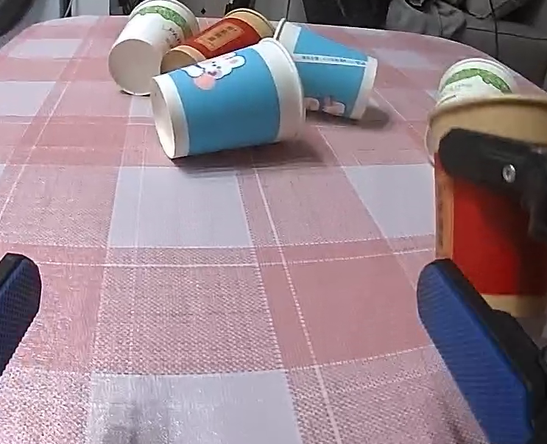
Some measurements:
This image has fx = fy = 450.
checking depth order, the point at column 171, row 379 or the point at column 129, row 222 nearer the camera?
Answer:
the point at column 171, row 379
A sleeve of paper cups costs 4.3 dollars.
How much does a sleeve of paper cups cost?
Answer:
4.3 dollars
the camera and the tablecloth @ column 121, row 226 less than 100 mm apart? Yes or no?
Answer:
no
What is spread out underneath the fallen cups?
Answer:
A checked tablecloth
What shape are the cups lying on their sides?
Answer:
They are round and taper slightly toward one end.
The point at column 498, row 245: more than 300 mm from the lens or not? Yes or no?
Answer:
no
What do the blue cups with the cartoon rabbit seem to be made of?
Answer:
Paper
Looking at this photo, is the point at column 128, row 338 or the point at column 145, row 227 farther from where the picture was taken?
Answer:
the point at column 145, row 227
